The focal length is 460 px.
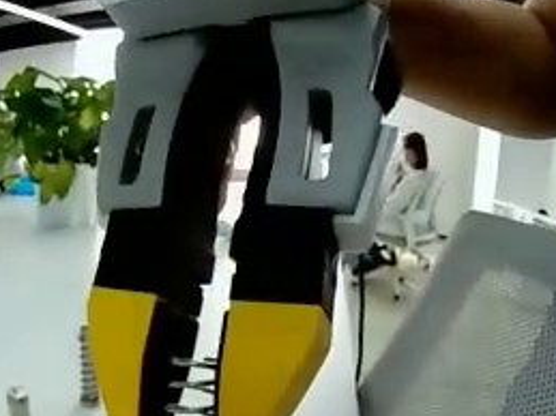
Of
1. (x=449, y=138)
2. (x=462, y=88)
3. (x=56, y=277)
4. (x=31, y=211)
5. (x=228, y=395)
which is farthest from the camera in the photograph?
(x=449, y=138)

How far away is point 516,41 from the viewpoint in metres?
0.26

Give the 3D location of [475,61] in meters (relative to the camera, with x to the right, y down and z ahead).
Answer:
(0.125, -0.094, 0.256)

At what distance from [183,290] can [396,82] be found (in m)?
0.09

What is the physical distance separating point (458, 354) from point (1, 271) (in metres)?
0.56

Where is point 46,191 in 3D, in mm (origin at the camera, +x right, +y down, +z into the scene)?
(-428, -41, 772)

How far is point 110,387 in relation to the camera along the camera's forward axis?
0.10 metres

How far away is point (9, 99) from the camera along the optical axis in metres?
0.73

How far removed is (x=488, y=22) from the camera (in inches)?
10.03

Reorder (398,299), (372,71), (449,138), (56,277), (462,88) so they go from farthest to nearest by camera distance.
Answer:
(449,138), (398,299), (56,277), (462,88), (372,71)

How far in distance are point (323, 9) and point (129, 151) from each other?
6.9 centimetres

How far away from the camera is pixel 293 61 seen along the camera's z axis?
12.1cm

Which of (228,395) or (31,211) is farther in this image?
(31,211)

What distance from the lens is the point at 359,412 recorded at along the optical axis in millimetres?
325

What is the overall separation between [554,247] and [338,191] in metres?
0.21

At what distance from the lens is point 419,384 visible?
0.29 m

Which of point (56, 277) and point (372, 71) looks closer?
point (372, 71)

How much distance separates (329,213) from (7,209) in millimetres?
1159

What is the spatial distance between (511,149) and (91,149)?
4155 mm

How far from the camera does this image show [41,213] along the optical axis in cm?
79.3

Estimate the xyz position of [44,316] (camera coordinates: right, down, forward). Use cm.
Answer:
(-23.7, 10.7, 40.9)

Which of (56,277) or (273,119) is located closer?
(273,119)

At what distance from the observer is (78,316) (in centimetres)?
42.1
